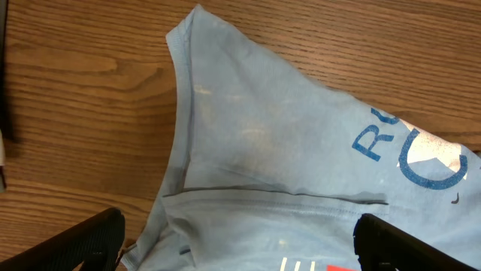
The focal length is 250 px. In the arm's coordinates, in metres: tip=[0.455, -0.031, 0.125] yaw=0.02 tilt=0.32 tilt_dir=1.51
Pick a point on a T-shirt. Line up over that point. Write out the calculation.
T-shirt: pixel (294, 159)
Spot straight below the gripper: (237, 154)
Gap right in the picture ≈ 0.051 m
Gap up in the picture ≈ -0.002 m
Picture right, in the arm's axes = (cos(yaw), sin(yaw)) = (cos(0.02), sin(0.02)) = (1.000, 0.020)
Picture up, in the arm's axes = (-sin(yaw), cos(yaw)) = (-0.020, 1.000)
Move = gap right · picture right + gap up · picture up = 0.051 · (1.000, 0.020) + (-0.002) · (-0.020, 1.000) = (0.051, -0.001) m
New position = tip + move = (0.455, -0.031) + (0.051, -0.001) = (0.506, -0.032) m
Distance to move = √(0.051² + (-0.001)²) = 0.051 m
Lined up to begin with (within 0.02 m)? 0.051 ≥ 0.02, so no
